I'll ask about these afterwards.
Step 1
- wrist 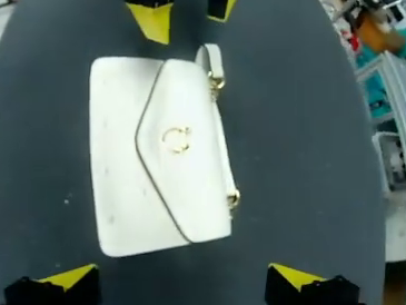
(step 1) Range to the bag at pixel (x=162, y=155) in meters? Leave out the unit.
0.214
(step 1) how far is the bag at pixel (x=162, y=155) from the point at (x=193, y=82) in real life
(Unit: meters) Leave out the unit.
0.092
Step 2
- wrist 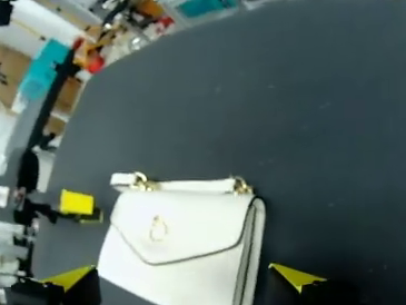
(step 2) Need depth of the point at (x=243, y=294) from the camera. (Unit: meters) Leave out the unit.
0.200
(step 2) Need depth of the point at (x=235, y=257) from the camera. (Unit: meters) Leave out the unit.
0.190
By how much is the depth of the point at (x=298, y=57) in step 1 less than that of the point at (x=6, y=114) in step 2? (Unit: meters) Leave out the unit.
1.636
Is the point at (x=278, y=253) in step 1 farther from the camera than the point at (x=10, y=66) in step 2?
no
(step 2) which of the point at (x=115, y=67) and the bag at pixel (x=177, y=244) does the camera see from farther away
point at (x=115, y=67)
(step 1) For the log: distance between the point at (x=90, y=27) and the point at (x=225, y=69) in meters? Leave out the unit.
0.215
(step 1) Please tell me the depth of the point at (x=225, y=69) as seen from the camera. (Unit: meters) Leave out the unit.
0.332
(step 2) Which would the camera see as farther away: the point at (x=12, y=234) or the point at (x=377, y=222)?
point at (x=12, y=234)
